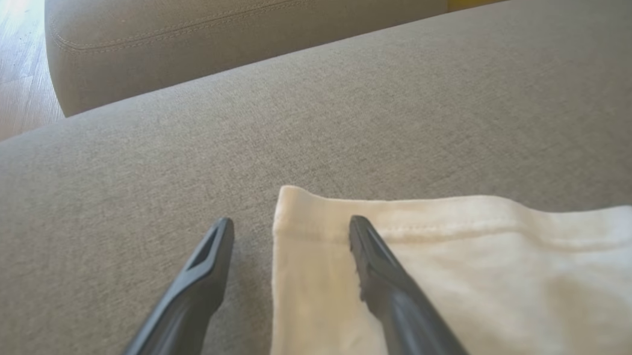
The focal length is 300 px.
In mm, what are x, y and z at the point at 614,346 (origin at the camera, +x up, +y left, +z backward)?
(-48, -86, -82)

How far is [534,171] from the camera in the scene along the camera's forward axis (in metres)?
0.130

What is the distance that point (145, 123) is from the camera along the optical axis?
6.03 inches

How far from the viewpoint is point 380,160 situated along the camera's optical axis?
0.137 meters

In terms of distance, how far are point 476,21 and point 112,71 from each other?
1.142 ft

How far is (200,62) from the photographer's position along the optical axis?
34.1 centimetres

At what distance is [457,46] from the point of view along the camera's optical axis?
206 millimetres

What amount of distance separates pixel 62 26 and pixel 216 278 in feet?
1.292

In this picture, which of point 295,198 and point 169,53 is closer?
point 295,198

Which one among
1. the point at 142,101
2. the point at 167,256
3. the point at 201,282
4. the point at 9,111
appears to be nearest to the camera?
the point at 201,282

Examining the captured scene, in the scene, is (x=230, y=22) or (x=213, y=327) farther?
(x=230, y=22)

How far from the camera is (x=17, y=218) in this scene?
4.40 inches

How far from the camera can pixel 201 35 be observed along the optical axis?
33.3 centimetres

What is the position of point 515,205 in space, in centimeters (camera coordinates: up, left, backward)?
(-1.1, -7.4, -11.4)

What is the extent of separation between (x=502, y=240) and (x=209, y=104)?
0.152 meters

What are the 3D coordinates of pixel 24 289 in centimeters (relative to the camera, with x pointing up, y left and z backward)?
(-4.0, 10.6, -9.2)

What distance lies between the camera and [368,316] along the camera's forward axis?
88 mm

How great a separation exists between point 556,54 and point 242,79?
0.195m

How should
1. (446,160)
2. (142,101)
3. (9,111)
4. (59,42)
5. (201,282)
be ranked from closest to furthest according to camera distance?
(201,282)
(446,160)
(142,101)
(59,42)
(9,111)

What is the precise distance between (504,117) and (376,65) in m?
0.079

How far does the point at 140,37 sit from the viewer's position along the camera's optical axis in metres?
0.308

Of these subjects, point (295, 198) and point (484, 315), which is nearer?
point (484, 315)

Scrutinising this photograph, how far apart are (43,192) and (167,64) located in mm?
248
